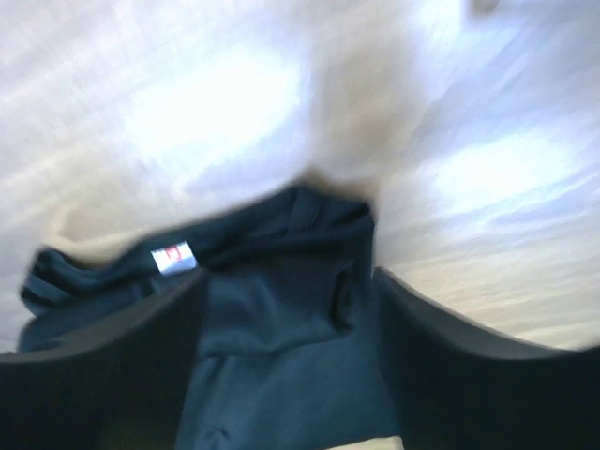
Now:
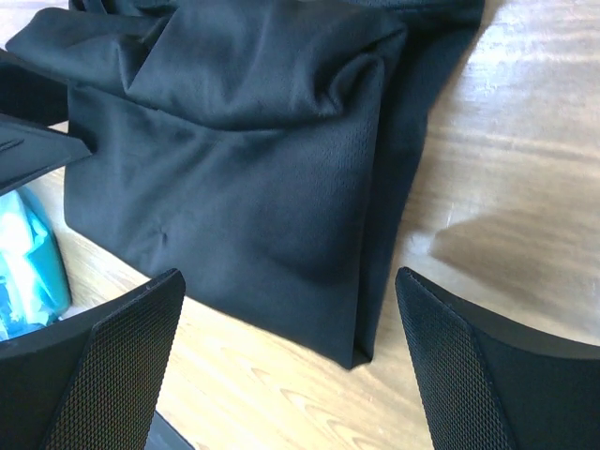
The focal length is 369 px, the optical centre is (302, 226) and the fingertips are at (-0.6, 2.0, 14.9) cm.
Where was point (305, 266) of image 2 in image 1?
[356, 398]
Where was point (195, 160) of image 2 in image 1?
[218, 368]
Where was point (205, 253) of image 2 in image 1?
[271, 426]
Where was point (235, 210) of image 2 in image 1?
[285, 389]
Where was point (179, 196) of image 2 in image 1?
[219, 398]
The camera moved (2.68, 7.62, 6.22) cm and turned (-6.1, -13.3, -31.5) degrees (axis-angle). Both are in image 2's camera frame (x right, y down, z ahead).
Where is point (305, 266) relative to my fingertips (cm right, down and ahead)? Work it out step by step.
In image 1: (356, 398)
Lens distortion: small
Corrected for the turn = (356, 398) rotated by (6.1, 13.3, 31.5) degrees = (350, 384)
Shift in y = 384 - 266 = 118 px
Pixels from centre = 384 - 226 = 158 px
Depth = (focal length * move down - pixels from centre * move ahead) / shift = (369 * 7.62 - 158 * 6.22) / 118 = (2811.78 - 982.76) / 118 = 1829.02 / 118 = 15.5 cm
Right of the camera = (x - centre x) * depth / focal length = (305 - 302) * 15.5 / 369 = 0.1 cm
Down from the camera = (y - centre y) * depth / focal length = (266 - 226) * 15.5 / 369 = 1.7 cm
Offset = (right, down, depth) - fingertips = (0.1, 1.7, 15.5) - (-0.6, 2.0, 14.9) = (0.7, -0.3, 0.6) cm
Between the fingers? maybe
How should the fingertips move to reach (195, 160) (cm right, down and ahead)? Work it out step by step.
In image 1: (218, 368)
Lens distortion: small
Corrected for the turn = (218, 368) rotated by (6.1, 13.3, 31.5) degrees = (255, 284)
Shift in y = 284 - 160 = 124 px
Pixels from centre = 284 - 226 = 58 px
Depth = (focal length * move down - pixels from centre * move ahead) / shift = (369 * 7.62 - 58 * 6.22) / 124 = (2811.78 - 360.76) / 124 = 2451.02 / 124 = 19.8 cm
Right of the camera = (x - centre x) * depth / focal length = (195 - 302) * 19.8 / 369 = -5.7 cm
Down from the camera = (y - centre y) * depth / focal length = (160 - 226) * 19.8 / 369 = -3.5 cm
Offset = (right, down, depth) - fingertips = (-5.7, -3.5, 19.8) - (-0.6, 2.0, 14.9) = (-5.1, -5.5, 4.9) cm
Between the fingers? no
